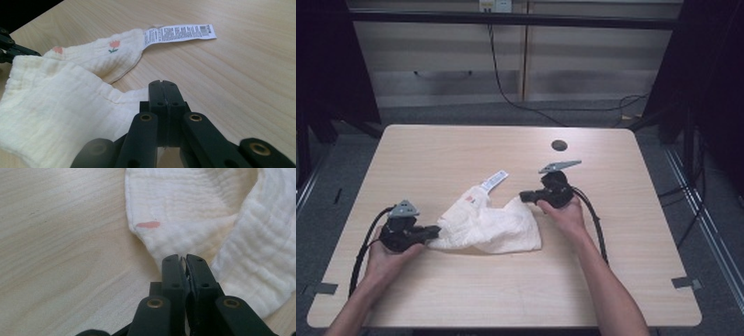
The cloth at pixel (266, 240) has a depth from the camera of 11.2cm.
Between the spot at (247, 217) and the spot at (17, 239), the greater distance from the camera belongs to the spot at (17, 239).
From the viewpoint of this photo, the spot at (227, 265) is 10.5cm away.
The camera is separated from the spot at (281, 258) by 11.2cm.
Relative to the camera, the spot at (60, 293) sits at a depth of 11.2cm.
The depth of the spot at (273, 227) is 11.4cm.
